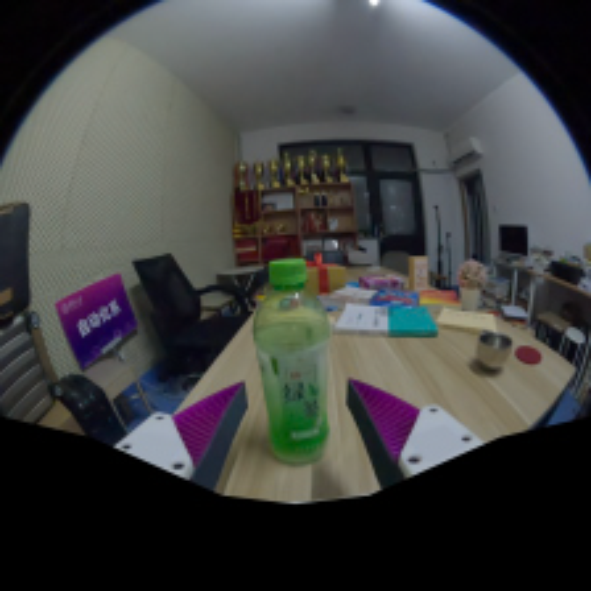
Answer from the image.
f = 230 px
Input: will need to grip the green plastic bottle, how wide is it
(Unit: centimetres)
Output: approx. 5.2 centimetres
Input: Looking at this photo, what's the depth of the small metal cup (centimetres)?
Output: approx. 28.1 centimetres
Input: distance from the small metal cup at (486, 354) to the green plastic bottle at (291, 328) (centimetres)?
Output: approx. 36.1 centimetres
